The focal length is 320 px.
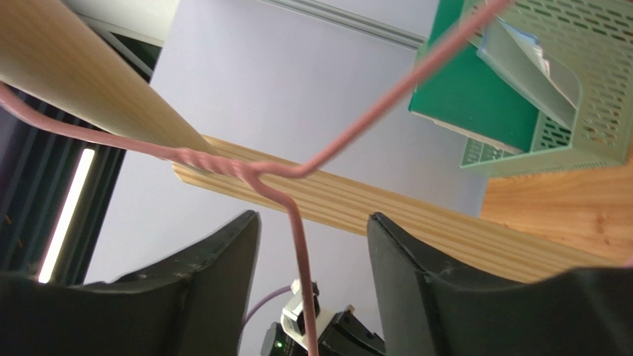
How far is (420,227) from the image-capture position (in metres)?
0.296

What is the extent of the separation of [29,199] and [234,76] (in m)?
2.223

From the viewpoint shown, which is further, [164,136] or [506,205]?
[506,205]

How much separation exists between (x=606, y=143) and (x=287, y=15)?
77.4cm

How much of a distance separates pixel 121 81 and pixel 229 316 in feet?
0.301

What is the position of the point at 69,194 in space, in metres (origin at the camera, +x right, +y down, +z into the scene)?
(-1.768, 0.129, 2.298)

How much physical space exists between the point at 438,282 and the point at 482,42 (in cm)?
57.3

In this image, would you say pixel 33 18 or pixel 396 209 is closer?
pixel 33 18

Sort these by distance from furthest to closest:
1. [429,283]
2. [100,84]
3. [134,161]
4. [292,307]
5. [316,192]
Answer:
[134,161] → [292,307] → [316,192] → [100,84] → [429,283]

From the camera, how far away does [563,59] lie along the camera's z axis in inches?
19.42

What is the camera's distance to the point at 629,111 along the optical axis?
490 millimetres

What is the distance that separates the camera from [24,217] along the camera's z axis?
2.186m

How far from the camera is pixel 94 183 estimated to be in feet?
7.875

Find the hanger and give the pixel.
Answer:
[245, 168]

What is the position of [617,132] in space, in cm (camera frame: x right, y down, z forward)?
(47.1, -6.8, 48.7)

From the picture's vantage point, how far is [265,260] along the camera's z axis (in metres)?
0.851

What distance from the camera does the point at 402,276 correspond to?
8.7cm

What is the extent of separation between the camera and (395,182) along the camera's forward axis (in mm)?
876
